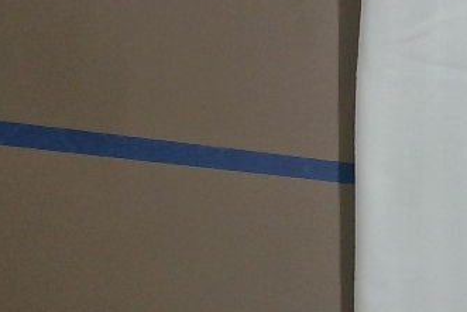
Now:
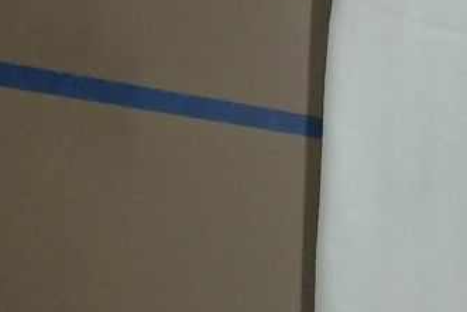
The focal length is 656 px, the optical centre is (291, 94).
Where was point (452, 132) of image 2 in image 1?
out of view
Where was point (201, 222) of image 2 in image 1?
[242, 273]
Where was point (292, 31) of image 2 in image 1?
[321, 81]
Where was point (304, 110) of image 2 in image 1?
[335, 157]
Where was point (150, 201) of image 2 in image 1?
[193, 255]
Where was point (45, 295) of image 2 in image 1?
out of view
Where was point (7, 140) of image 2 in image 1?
[56, 203]
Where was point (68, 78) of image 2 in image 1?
[110, 140]
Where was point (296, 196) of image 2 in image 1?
[333, 243]
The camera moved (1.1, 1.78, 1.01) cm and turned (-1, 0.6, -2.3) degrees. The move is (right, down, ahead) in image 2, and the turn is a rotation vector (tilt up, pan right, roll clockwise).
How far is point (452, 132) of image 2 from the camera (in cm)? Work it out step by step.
Same point in image 1: out of view, so can't triangulate
Depth ≈ 31.4 cm
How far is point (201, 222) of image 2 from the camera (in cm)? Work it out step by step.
Same point in image 1: (242, 273)
Lens distortion: small
With the camera's turn undone = (242, 273) rotated by (1, -0.6, 2.3) degrees = (228, 259)
Disparity in y = 259 - 222 = 37 px
Pixels from centre = 259 - 94 = 165 px
Depth = (focal length * move down - pixels from centre * move ahead) / disparity = (656 * 1.78 - 165 * 1.01) / 37 = (1167.68 - 166.65) / 37 = 1001.03 / 37 = 27.1 cm
